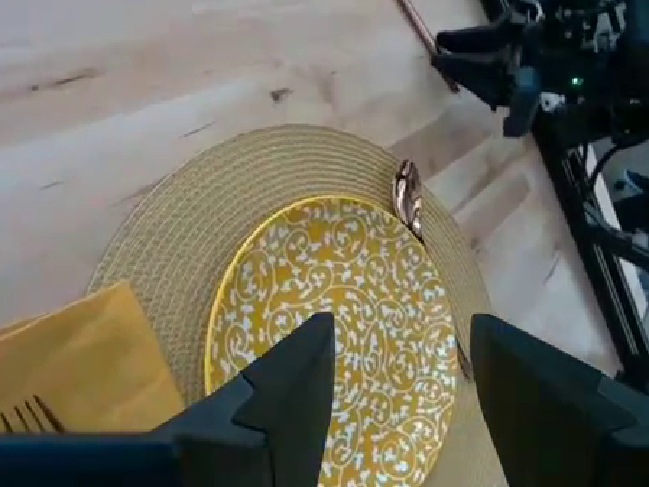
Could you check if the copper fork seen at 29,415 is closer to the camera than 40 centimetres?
yes
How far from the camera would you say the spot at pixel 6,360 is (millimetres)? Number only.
203
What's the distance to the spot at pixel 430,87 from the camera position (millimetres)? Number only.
462
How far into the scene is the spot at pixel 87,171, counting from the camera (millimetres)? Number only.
256
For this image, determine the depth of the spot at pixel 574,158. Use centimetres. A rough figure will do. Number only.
60
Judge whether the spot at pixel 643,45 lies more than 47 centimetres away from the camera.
no
